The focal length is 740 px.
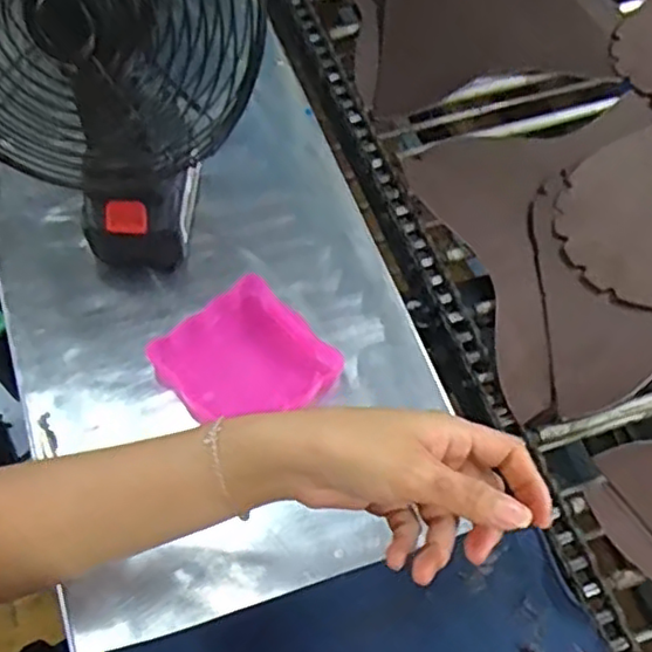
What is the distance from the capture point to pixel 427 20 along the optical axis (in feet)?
2.549

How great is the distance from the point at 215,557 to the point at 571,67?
0.582 metres

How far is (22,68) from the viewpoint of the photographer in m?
0.461

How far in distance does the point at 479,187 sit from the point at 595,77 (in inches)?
7.53

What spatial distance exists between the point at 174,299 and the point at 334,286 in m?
0.125

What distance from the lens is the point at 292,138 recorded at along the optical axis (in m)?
0.648

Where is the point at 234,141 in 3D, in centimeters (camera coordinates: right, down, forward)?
(-7.6, -14.8, 62.9)

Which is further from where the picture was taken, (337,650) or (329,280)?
(329,280)

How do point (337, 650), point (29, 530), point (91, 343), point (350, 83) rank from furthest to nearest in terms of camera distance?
point (350, 83), point (91, 343), point (337, 650), point (29, 530)

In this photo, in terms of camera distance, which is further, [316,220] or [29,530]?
[316,220]

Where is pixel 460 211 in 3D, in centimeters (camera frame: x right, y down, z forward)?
(11.4, -9.5, 66.3)

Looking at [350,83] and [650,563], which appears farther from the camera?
[350,83]

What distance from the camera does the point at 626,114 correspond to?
2.341ft

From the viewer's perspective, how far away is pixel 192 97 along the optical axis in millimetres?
540

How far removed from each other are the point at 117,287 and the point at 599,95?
47.7cm

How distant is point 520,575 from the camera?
1.549 feet

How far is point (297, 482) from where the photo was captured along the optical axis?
1.195ft

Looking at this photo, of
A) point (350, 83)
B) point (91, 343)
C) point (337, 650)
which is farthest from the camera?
point (350, 83)

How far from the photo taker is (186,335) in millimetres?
554

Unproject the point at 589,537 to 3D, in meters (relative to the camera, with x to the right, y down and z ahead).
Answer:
(0.184, 0.149, 0.514)

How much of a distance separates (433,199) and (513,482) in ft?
1.138

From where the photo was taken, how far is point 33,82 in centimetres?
47.6

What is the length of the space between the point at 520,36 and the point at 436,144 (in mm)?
165
